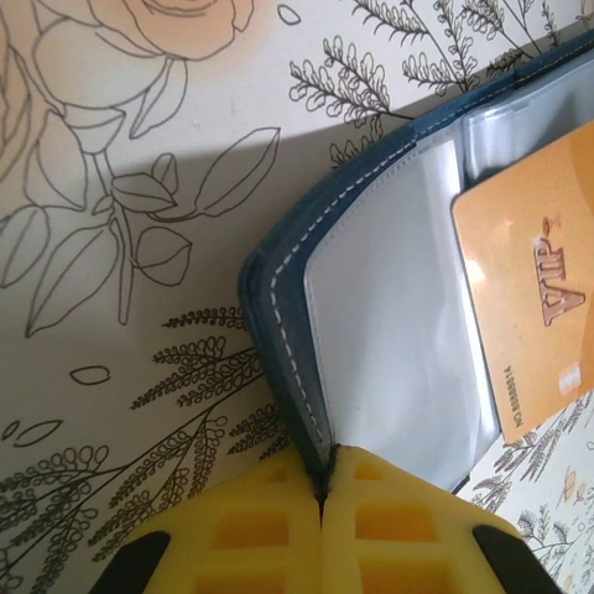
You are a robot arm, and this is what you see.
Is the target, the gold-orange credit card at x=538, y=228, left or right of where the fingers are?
right

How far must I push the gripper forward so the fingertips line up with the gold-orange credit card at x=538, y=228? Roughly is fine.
5 cm

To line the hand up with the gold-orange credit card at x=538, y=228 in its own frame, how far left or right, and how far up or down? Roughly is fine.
6 cm to the right; 3 cm up

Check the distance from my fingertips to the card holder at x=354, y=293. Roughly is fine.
4 cm

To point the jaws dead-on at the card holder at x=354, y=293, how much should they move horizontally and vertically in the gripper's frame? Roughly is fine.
1 cm to the right; 3 cm up

